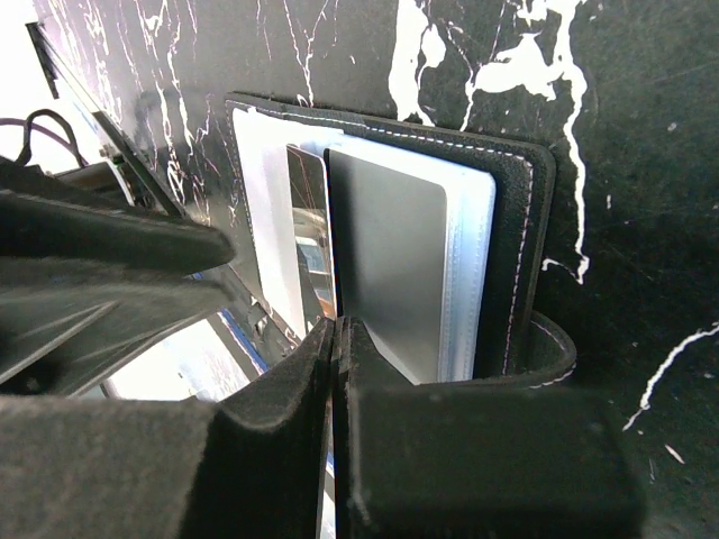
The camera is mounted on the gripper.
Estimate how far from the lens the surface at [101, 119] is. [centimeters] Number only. 43.2
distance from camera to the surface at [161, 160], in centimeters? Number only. 32.7
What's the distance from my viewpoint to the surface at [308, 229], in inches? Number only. 6.5
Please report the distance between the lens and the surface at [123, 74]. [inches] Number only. 12.5
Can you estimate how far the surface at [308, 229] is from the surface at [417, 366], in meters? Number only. 0.064
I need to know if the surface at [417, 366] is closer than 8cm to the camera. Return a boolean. false
